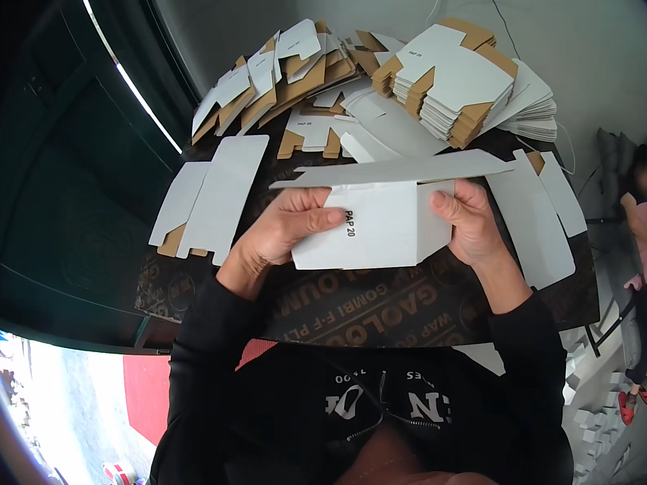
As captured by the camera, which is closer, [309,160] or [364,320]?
[364,320]

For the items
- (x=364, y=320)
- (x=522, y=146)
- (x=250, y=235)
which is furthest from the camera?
(x=522, y=146)

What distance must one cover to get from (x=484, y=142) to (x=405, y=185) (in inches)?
14.96

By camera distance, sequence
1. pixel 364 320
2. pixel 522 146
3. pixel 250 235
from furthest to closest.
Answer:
1. pixel 522 146
2. pixel 364 320
3. pixel 250 235

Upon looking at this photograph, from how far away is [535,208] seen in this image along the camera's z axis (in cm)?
30.9

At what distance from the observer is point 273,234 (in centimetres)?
23.5

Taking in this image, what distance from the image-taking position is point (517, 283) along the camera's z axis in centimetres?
22.7

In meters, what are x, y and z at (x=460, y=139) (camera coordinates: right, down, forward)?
(0.201, -0.157, 0.308)

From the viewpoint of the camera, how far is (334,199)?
0.237 metres

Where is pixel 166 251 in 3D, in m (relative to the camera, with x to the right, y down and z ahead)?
(-0.278, 0.014, 0.375)

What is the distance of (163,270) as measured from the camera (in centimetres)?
37.6

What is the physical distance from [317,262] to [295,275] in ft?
0.302

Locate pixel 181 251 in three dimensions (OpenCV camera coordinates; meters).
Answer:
(-0.240, 0.014, 0.370)

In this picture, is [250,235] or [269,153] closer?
[250,235]

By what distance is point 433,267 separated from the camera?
331 millimetres

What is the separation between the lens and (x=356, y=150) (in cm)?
37.3

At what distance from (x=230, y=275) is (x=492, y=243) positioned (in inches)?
11.41

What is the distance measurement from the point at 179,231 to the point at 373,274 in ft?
1.094

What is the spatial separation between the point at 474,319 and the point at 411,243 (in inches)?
6.87

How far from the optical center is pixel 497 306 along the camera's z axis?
0.253 m

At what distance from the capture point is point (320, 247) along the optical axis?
0.862ft

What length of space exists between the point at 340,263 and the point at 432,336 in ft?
0.554

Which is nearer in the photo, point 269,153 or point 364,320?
point 364,320
